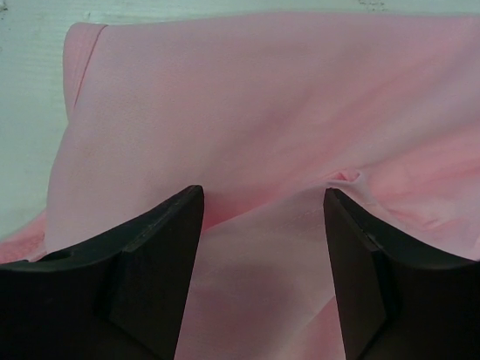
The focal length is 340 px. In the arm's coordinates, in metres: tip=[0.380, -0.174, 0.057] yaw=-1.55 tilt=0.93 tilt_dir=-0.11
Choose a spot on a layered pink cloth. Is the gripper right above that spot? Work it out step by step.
Layered pink cloth: pixel (425, 116)
Where the gripper would land: (258, 191)
Offset right in the picture: about 0.084 m
Offset up in the picture: about 0.037 m
Picture right, in the arm's axes = (cos(yaw), sin(yaw)) = (cos(-1.55), sin(-1.55)) = (0.021, -1.000)
Picture up, in the arm's axes = (-sin(yaw), cos(yaw)) = (1.000, 0.021)
Move = offset right * picture right + offset up * picture up = 0.084 * (0.021, -1.000) + 0.037 * (1.000, 0.021) = (0.039, -0.083) m
Goal = tip + move = (0.380, -0.174) + (0.039, -0.083) = (0.419, -0.257) m
Length of the move = sqrt(0.039^2 + (-0.083)^2) = 0.092 m
Lined up (within 0.02 m)? 0.092 >= 0.02, so no
